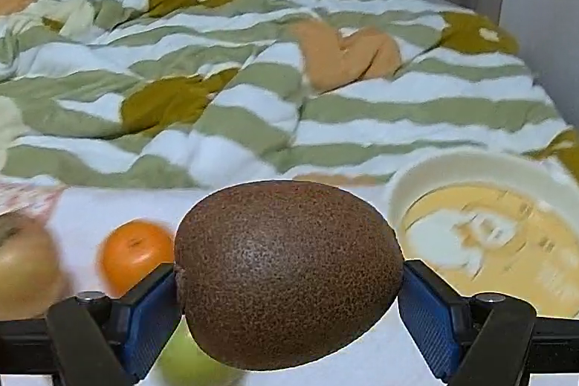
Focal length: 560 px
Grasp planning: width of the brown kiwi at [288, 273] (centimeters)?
5.8 cm

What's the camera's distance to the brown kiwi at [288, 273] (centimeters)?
12.6 cm

